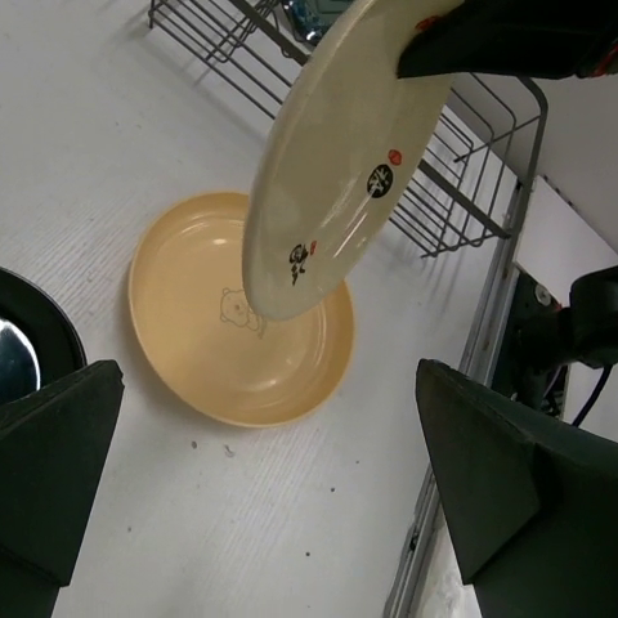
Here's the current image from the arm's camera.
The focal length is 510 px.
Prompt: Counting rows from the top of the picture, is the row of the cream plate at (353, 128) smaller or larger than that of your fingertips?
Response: Smaller.

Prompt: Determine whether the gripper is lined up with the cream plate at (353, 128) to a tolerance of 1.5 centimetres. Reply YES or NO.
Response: NO.

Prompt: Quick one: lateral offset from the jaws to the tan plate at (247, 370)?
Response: Left 2.3 centimetres.

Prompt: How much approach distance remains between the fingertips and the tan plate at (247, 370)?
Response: 13.8 centimetres.

